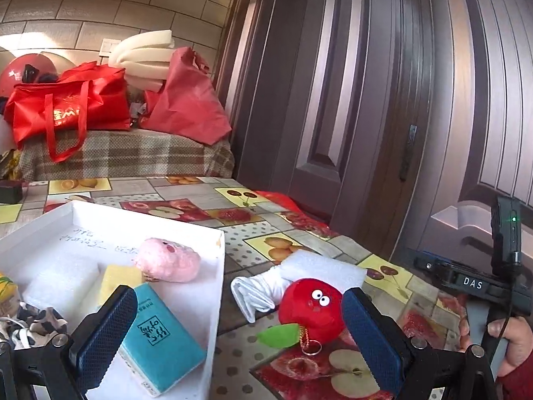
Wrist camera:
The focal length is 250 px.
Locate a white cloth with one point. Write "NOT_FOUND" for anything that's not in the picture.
(254, 293)
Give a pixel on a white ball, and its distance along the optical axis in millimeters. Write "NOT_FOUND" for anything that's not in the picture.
NOT_FOUND
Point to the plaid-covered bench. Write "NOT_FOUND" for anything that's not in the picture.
(122, 157)
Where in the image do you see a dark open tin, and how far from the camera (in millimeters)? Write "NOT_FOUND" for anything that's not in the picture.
NOT_FOUND
